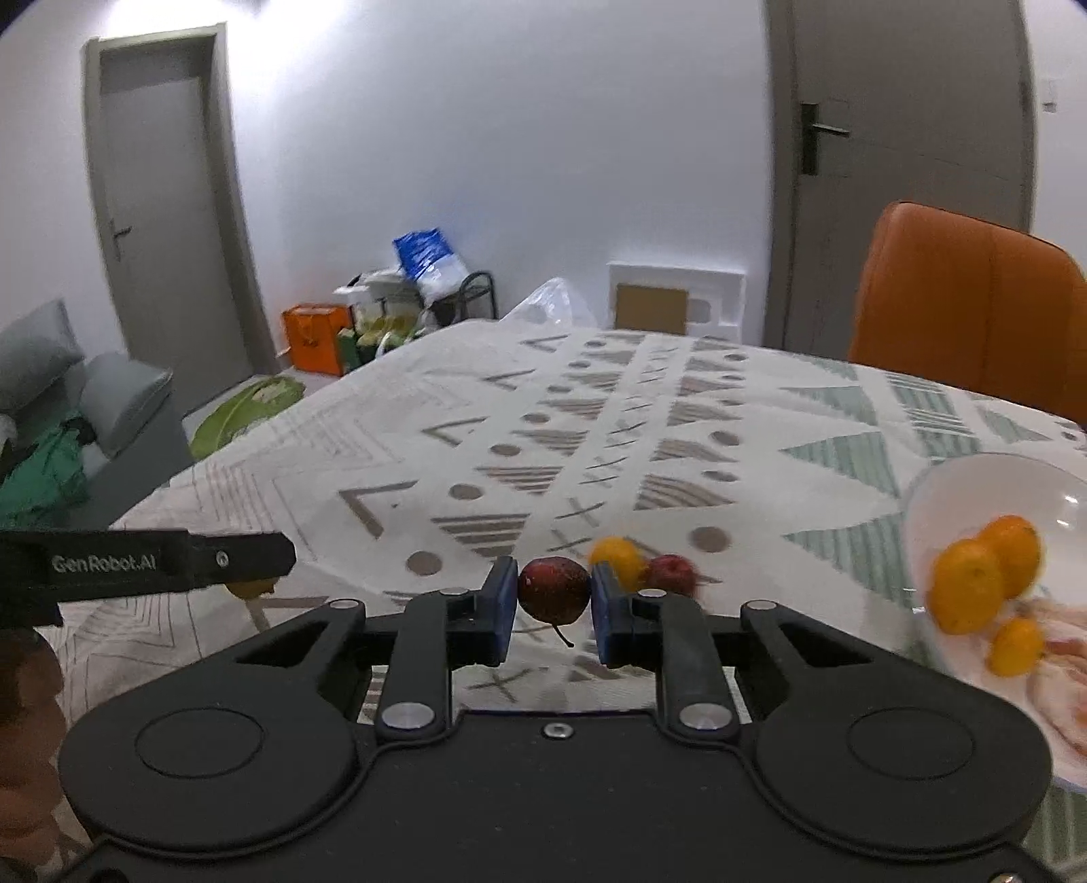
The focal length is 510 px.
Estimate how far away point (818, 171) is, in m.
1.217
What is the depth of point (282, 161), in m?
1.999
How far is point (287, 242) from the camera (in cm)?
224.6
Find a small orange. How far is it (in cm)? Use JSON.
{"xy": [968, 581], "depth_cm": 14.6}
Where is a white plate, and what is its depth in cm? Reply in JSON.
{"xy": [960, 494], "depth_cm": 19.6}
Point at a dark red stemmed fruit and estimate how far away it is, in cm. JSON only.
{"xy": [552, 587], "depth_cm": 12.4}
